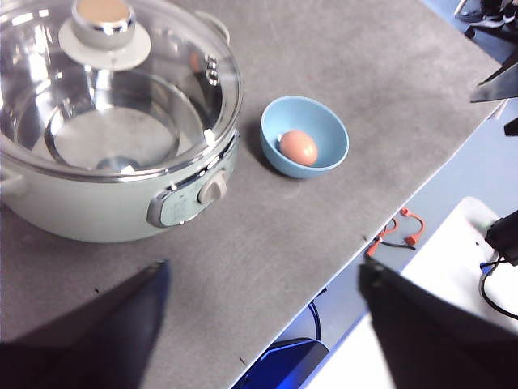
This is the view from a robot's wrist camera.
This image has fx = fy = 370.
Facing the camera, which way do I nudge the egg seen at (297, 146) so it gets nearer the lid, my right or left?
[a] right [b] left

[a] right

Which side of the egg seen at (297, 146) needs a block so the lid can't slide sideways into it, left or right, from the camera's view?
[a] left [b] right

[a] left

